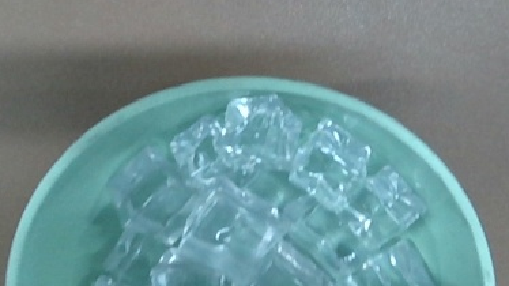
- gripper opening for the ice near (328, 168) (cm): 2.0
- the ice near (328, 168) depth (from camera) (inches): 6.4
